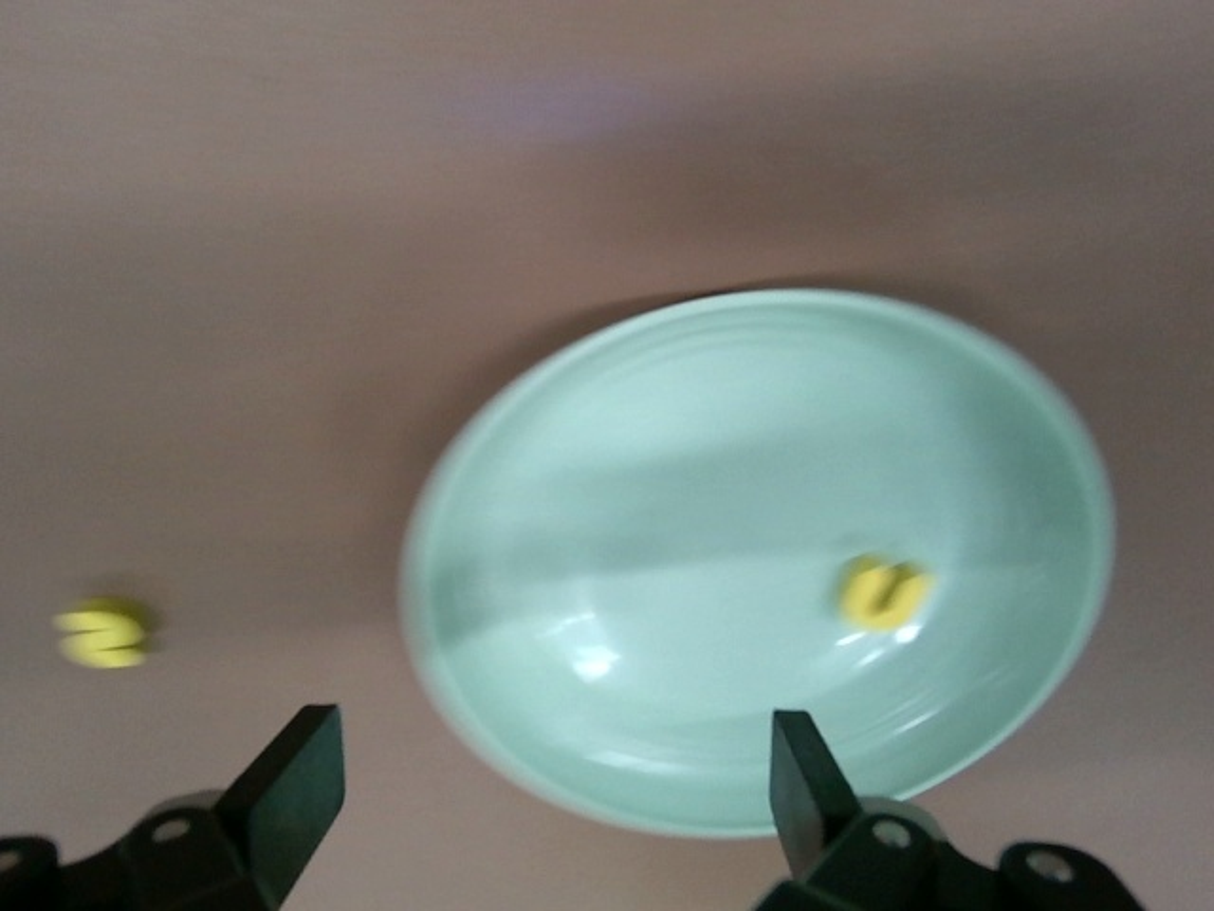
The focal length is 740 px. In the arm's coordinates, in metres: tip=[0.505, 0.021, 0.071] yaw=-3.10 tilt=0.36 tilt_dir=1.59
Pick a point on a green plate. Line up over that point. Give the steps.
Green plate: pixel (638, 536)
Where the gripper would land: (575, 549)
Error right in the image ≈ 0.019 m
Error up in the image ≈ 0.004 m
Image right, in the arm's axes = (cos(yaw), sin(yaw)) = (cos(-3.10), sin(-3.10)) = (-0.999, -0.042)
Image up, in the arm's axes = (-sin(yaw), cos(yaw)) = (0.042, -0.999)
Move = error right × image right + error up × image up = 0.019 × (-0.999, -0.042) + 0.004 × (0.042, -0.999) = (-0.019, -0.005) m
Goal = tip + move = (0.505, 0.021) + (-0.019, -0.005) = (0.486, 0.016) m
Length of the move = √((-0.019)² + (-0.005)²) = 0.01965 m
Lined up already (within 0.02 m)? 0.01965 < 0.02, so yes
